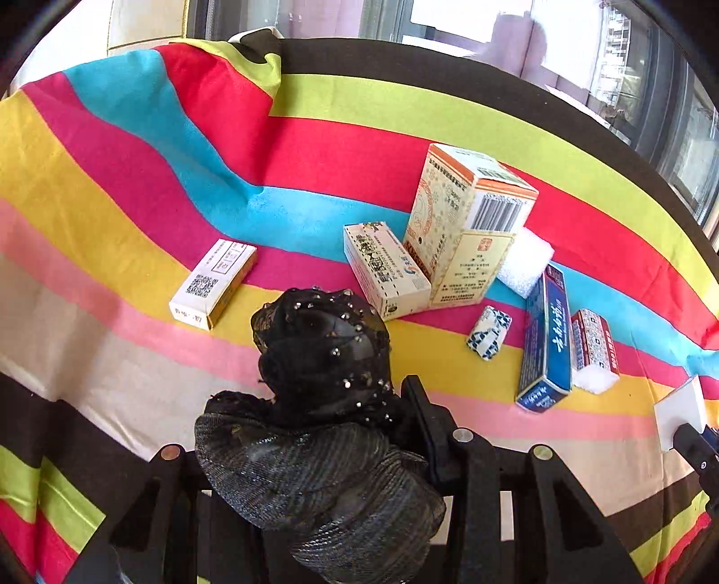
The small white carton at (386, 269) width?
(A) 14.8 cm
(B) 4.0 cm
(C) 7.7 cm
(B)
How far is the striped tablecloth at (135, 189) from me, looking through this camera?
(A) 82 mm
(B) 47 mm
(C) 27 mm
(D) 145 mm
(D)
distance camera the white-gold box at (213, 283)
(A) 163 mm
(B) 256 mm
(A)
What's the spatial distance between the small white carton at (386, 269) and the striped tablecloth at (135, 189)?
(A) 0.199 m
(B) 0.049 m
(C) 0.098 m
(A)
